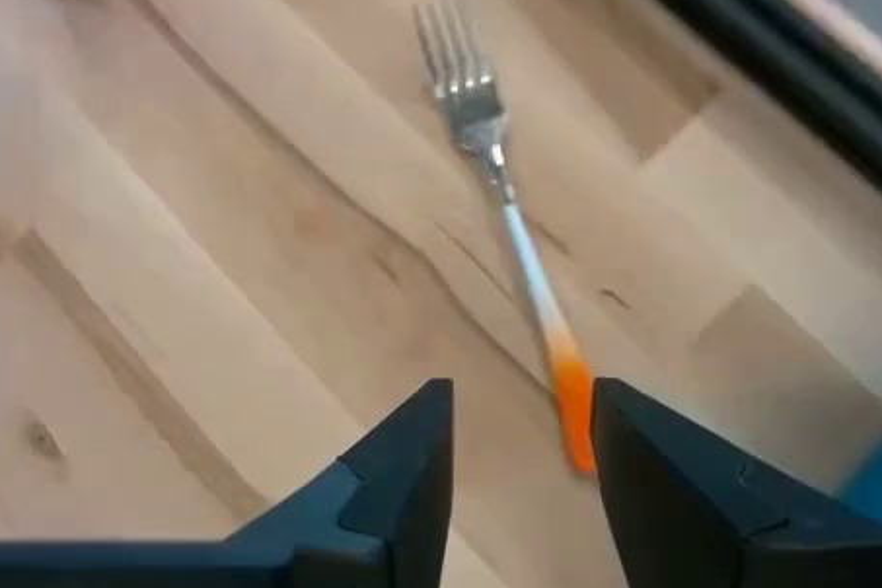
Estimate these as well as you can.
Horizontally, the handle seen at (569, 372) is offset from the gripper to the right.
The distance from the fingertips to the orange-handled fork seen at (462, 71) is 17 centimetres.
Judging by eye, the handle seen at (569, 372) is 22 centimetres from the camera.
